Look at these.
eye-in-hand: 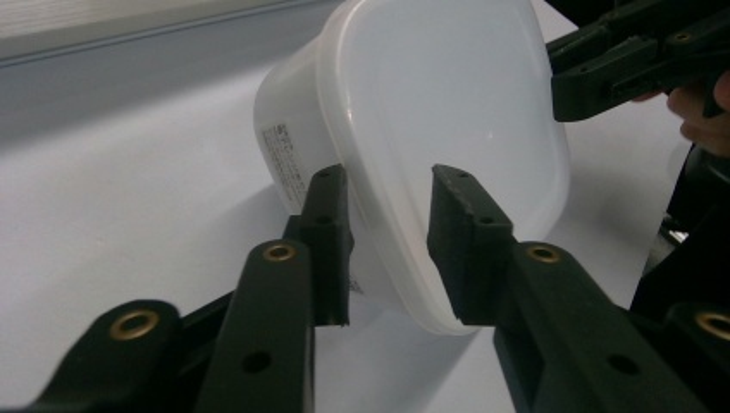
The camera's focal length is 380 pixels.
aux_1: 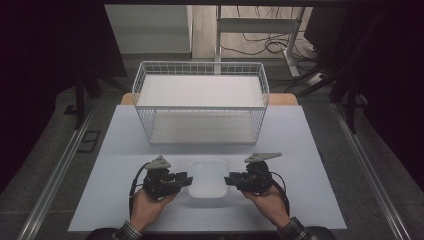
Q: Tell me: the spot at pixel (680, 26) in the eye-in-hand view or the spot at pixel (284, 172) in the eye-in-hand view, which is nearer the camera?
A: the spot at pixel (284, 172) in the eye-in-hand view
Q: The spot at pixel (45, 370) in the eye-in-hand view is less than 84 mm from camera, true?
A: no
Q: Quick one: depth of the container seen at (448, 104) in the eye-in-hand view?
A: approximately 135 mm
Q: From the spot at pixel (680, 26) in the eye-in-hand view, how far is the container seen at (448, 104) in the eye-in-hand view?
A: approximately 137 mm
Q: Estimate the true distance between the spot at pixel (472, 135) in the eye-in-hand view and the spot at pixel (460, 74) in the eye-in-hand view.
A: approximately 23 mm
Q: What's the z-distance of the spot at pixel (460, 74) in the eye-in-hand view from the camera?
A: approximately 138 mm
